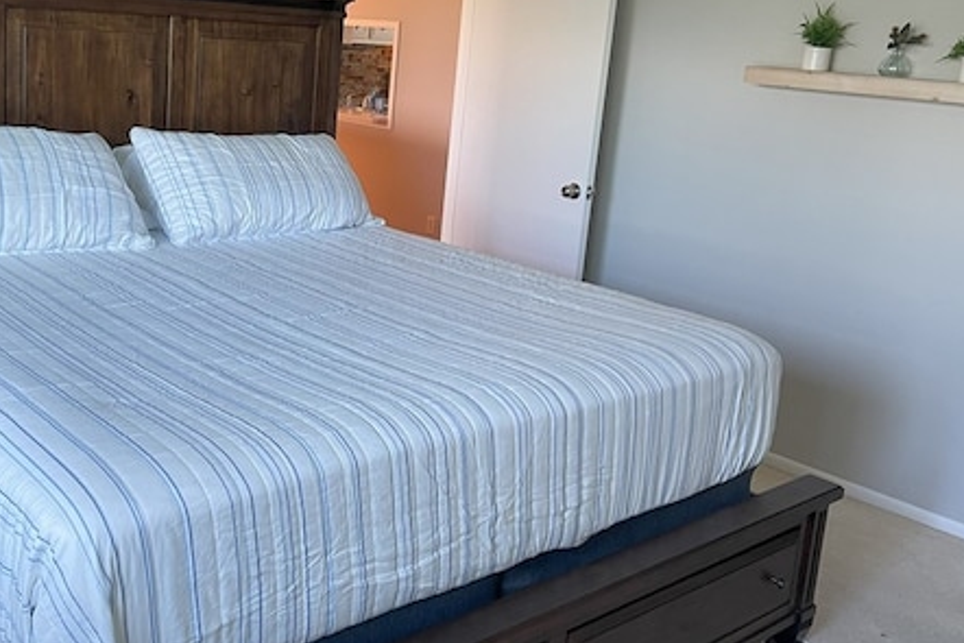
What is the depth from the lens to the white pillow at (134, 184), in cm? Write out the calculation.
Opposite edges: (121, 144), (161, 235)
True span across the view ≈ 31.8 cm
Span in the image = sqrt((161 - 121)^2 + (235 - 144)^2) = 99 px
Focal length ≈ 1020 px
Depth = focal length * true span / span in the image = 1020 * 31.8 / 99 = 327.6 cm
